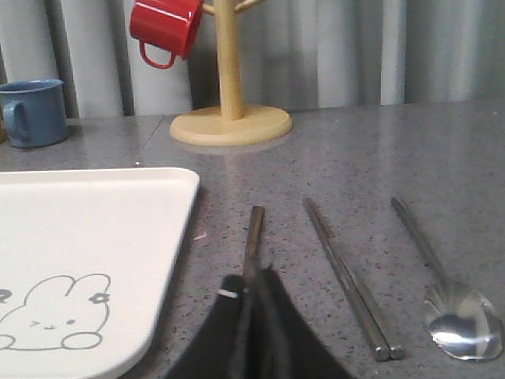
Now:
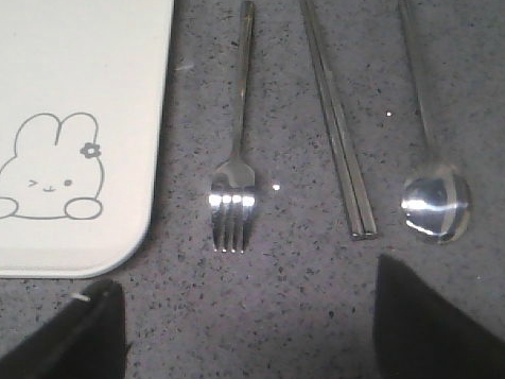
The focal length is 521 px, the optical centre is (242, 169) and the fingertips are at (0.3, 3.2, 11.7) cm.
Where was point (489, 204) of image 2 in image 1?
out of view
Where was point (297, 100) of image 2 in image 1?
[306, 260]
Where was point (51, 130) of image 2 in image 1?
[64, 286]
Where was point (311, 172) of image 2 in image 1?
[325, 308]
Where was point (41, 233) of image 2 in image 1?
[33, 360]
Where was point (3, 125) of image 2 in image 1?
[19, 285]
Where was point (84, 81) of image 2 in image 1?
[104, 254]
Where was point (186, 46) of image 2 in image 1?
[202, 231]
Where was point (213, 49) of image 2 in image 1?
[226, 233]
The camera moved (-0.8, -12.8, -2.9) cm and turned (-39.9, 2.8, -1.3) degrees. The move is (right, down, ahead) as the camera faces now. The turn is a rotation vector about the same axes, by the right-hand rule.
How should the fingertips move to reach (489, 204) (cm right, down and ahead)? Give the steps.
In image 1: out of view, so can't triangulate
Depth by eye ≈ 29.1 cm
Right of the camera ≈ 13.6 cm
Down from the camera ≈ 1.9 cm
From the fingertips = (right, down, depth) - fingertips = (13.6, 1.9, 29.1) - (0.3, 3.2, 11.7) = (13.3, -1.3, 17.4) cm
Between the fingers? no
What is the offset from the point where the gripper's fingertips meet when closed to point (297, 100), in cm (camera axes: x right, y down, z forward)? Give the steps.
In image 1: (306, 260)
Lens distortion: small
Corrected for the turn = (306, 260) rotated by (39.9, -2.8, 1.3) degrees = (288, -130)
Disparity in y = -130 - 100 = -230 px
Pixels from centre = -130 - 169 = -299 px
Depth = (focal length × move down - pixels from centre × move ahead) / disparity = (521 × (-12.8) - (-299) × (-2.9)) / (-230) = (-6668.8 - 867.1) / (-230) = -7535.9 / (-230) = 32.8 cm
Right of the camera = (x - centre x) × depth / focal length = (297 - 242) × 32.8 / 521 = 3.5 cm
Down from the camera = (y - centre y) × depth / focal length = (100 - 169) × 32.8 / 521 = -4.3 cm
From the fingertips = (right, down, depth) - fingertips = (3.5, -4.3, 32.8) - (0.3, 3.2, 11.7) = (3.2, -7.5, 21.1) cm
Between the fingers? no
